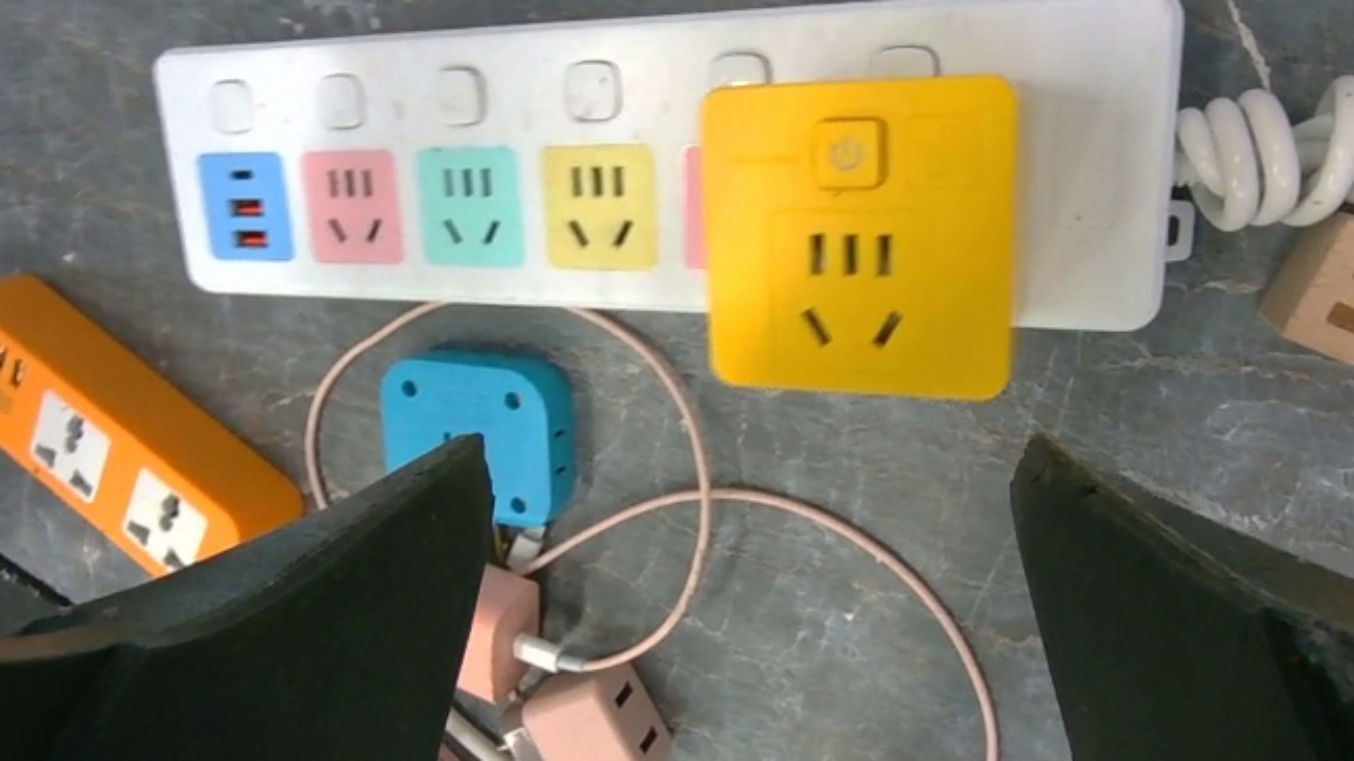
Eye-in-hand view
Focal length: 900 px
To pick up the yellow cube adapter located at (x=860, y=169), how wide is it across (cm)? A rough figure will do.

About 6 centimeters

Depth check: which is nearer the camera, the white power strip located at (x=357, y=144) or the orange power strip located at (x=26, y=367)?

The white power strip

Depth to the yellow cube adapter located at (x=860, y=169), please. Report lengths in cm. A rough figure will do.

About 16 centimeters

